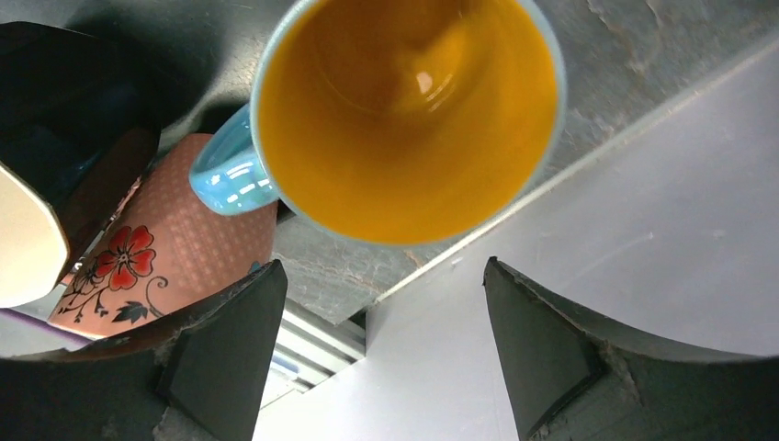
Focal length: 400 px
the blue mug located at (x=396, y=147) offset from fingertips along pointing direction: 62 mm
